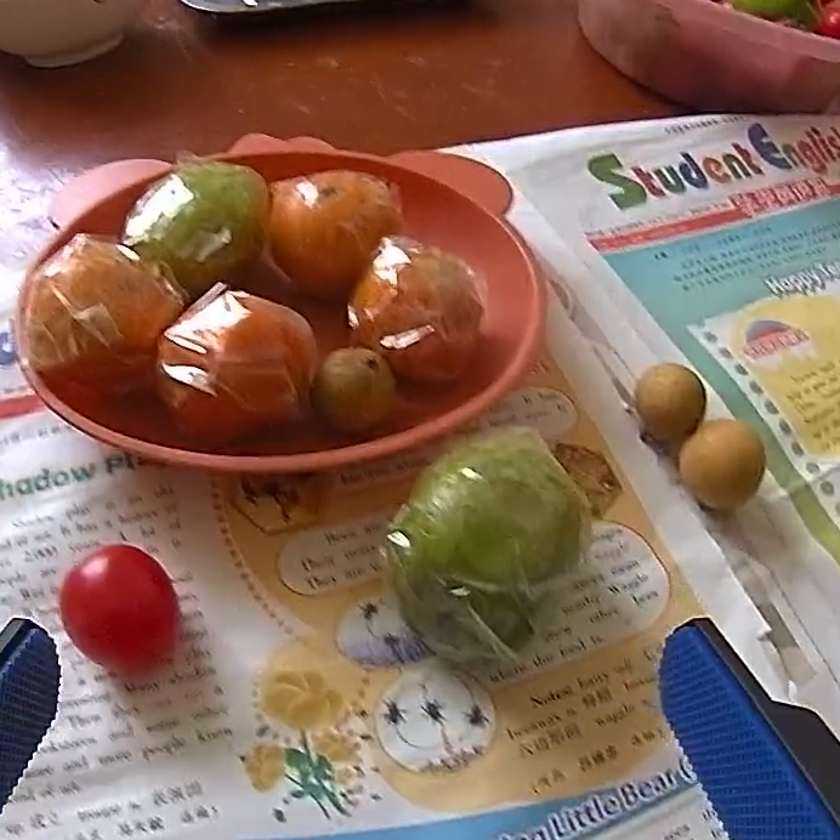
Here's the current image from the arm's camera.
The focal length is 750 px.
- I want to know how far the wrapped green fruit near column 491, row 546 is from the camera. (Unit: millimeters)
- 152 mm
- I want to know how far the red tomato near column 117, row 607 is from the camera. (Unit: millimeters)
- 157 mm
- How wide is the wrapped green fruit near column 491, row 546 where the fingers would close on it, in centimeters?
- 3.8 cm
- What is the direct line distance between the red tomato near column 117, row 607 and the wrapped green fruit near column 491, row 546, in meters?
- 0.082 m
